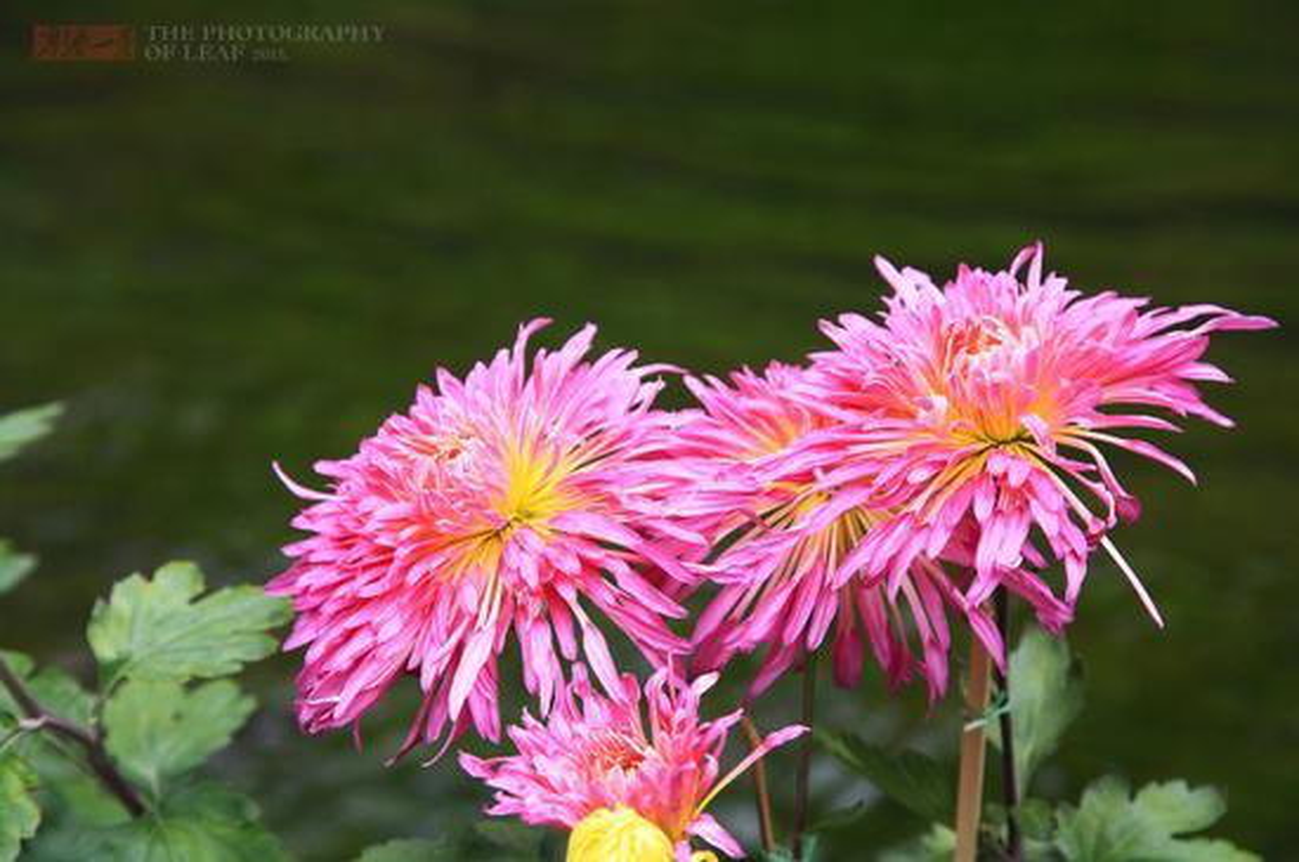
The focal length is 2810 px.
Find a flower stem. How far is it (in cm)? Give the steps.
Pixel: (806, 756)
Edges: (797, 858), (813, 652)
Apparent size = √((813 − 797)² + (858 − 652)²) = 207 px
Actual size ≈ 5.6 cm
Distance from the camera = focal length × actual size / apparent size = 2810 × 5.6 / 207 = 76.0 cm
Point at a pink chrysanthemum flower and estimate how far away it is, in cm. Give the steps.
Pixel: (1004, 416)
Edges: (825, 468), (1269, 327)
Apparent size = √((1269 − 825)² + (468 − 327)²) = 466 px
Actual size ≈ 11.6 cm
Distance from the camera = focal length × actual size / apparent size = 2810 × 11.6 / 466 = 69.9 cm
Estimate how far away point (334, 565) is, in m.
0.733
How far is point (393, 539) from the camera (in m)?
0.722
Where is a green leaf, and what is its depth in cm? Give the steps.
Pixel: (180, 627)
Edges: (88, 634), (286, 617)
Apparent size = √((286 − 88)² + (634 − 617)²) = 199 px
Actual size ≈ 6.3 cm
Distance from the camera = focal length × actual size / apparent size = 2810 × 6.3 / 199 = 89.0 cm
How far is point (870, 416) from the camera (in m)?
0.706
